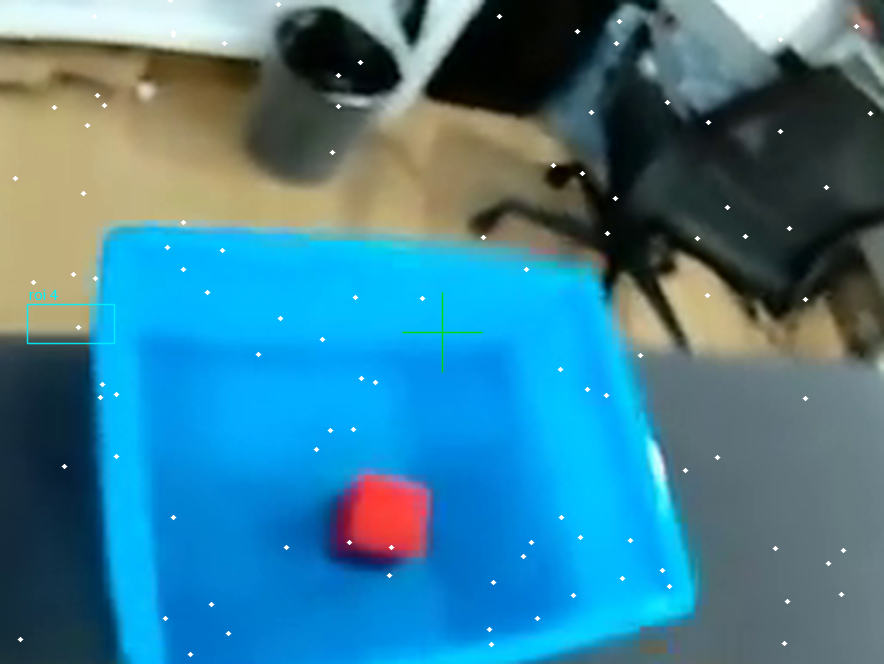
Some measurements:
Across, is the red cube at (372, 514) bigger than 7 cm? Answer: No
